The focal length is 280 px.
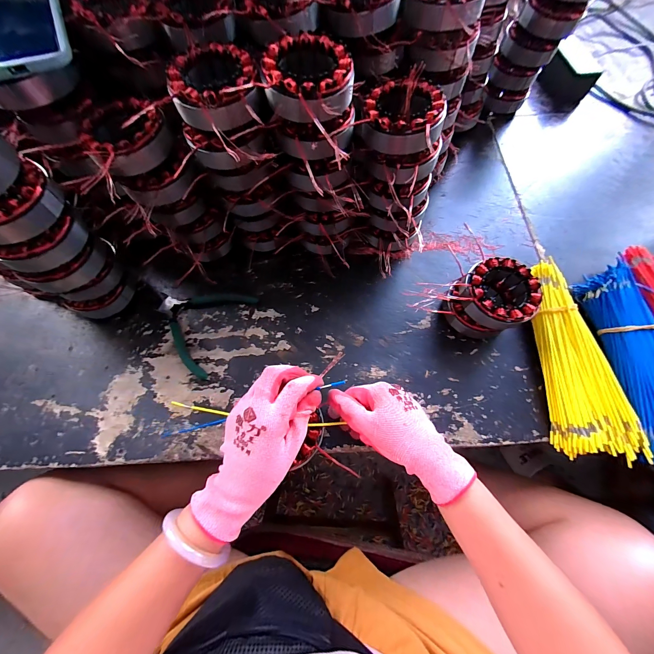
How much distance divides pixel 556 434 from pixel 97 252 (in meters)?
0.589

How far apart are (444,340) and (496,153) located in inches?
15.79

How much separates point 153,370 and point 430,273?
422mm

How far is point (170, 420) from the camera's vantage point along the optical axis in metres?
0.354

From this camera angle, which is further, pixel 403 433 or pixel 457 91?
pixel 457 91

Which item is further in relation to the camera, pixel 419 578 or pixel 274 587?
pixel 419 578

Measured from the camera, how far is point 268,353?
1.286 ft

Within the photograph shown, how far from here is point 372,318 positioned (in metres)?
0.412

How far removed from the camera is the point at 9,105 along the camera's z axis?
0.278m

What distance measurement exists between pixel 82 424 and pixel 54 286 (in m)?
0.171

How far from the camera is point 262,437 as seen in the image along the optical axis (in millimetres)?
250

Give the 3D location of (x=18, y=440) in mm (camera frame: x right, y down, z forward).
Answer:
(-376, 139, 346)

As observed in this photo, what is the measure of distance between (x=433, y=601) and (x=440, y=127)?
582 millimetres

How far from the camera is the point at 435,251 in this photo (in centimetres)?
45.3

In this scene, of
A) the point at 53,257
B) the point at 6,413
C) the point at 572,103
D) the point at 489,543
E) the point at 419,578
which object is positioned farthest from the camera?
the point at 572,103

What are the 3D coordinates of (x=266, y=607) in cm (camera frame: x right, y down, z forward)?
(-6.4, 29.8, 30.1)

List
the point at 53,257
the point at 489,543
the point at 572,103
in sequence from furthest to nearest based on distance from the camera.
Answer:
the point at 572,103 > the point at 53,257 > the point at 489,543

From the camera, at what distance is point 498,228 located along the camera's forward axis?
1.505ft

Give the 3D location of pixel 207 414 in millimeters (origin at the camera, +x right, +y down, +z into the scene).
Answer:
(-152, 111, 360)

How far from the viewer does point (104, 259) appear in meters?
0.349

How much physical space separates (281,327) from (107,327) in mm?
250

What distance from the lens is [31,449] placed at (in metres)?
0.342

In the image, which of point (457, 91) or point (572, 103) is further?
point (572, 103)
